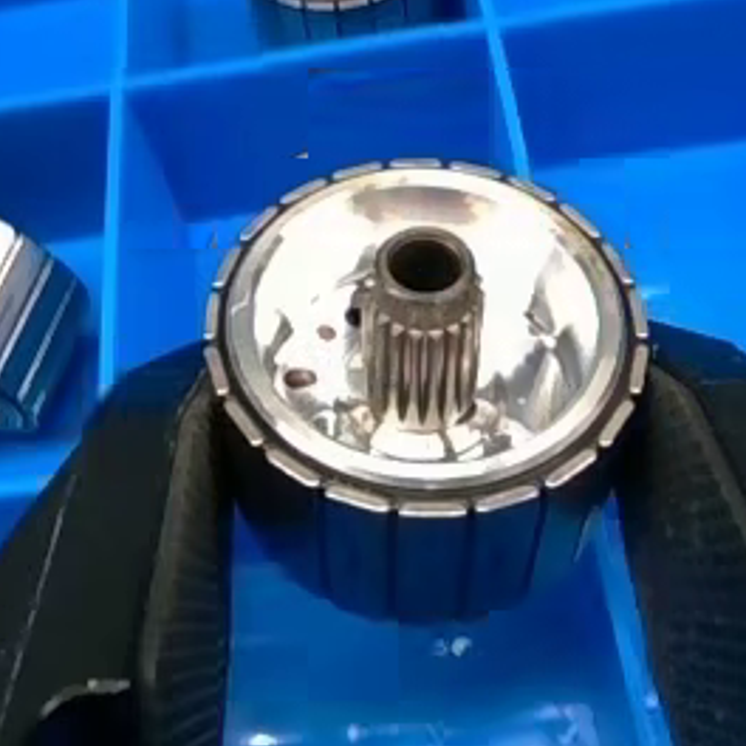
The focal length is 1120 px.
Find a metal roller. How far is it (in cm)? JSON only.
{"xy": [430, 332], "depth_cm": 8.7}
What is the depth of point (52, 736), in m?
0.063
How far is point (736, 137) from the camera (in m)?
0.167
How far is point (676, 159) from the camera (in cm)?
16.8
